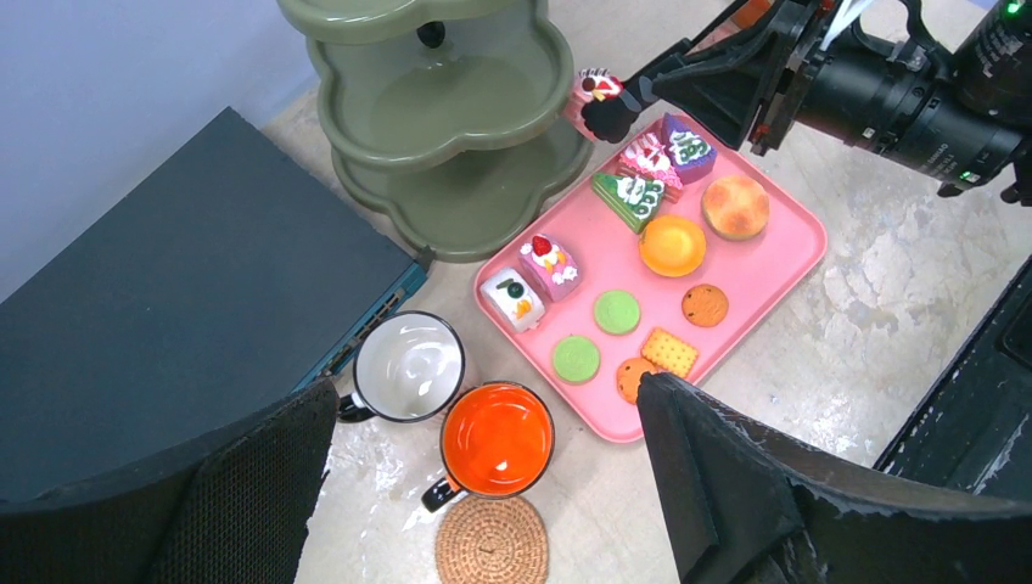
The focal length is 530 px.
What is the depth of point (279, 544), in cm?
10.8
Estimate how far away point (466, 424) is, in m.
0.418
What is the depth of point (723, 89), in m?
0.328
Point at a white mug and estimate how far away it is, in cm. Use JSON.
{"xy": [414, 368], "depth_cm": 41.9}
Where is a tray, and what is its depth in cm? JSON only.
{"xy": [757, 268], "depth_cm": 51.3}
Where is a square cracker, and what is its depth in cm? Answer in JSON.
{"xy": [668, 352], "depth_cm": 48.7}
